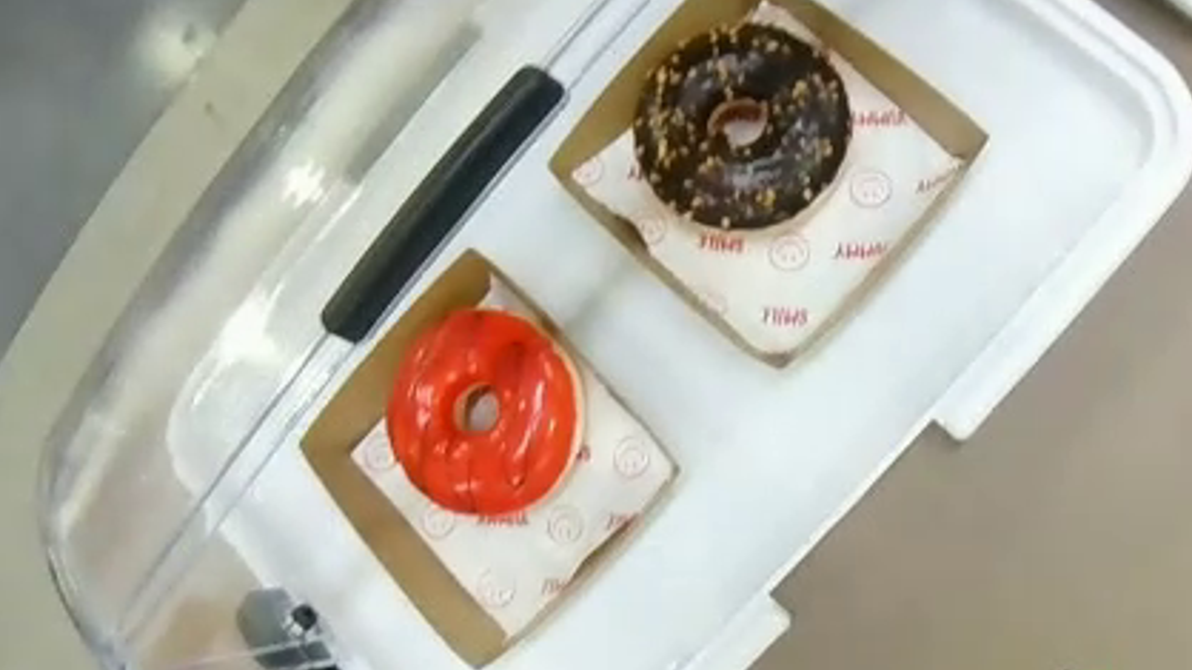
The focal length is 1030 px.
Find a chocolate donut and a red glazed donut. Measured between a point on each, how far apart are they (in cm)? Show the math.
Chocolate donut: pixel (745, 109), depth ≈ 42.3 cm
Red glazed donut: pixel (486, 406), depth ≈ 45.0 cm
Difference across the image ≈ 16.8 cm
Depth difference = 45.0 − 42.3 = 2.7 cm
Distance = √(difference across the image² + depth difference²) = √(16.8² + 2.7²) = 17.0 cm
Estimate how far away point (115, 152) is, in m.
1.660
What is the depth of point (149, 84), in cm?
164.8
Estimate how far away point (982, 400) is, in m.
0.394
